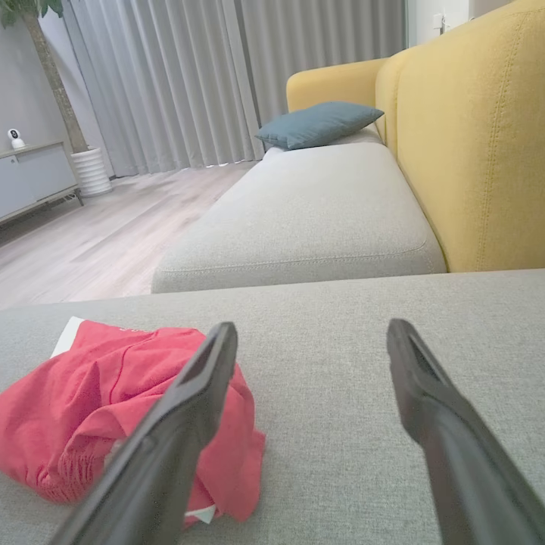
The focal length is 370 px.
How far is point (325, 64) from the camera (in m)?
3.266
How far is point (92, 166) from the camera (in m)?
3.116
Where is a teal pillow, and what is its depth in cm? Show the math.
Location: (327, 122)
Edge pixels: (264, 142), (373, 108)
Size in the image = √((373 − 264)² + (142 − 108)²) = 114 px
Actual size ≈ 52.7 cm
Depth = focal length × actual size / size in the image = 370 × 52.7 / 114 = 171.0 cm
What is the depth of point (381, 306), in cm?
40.4
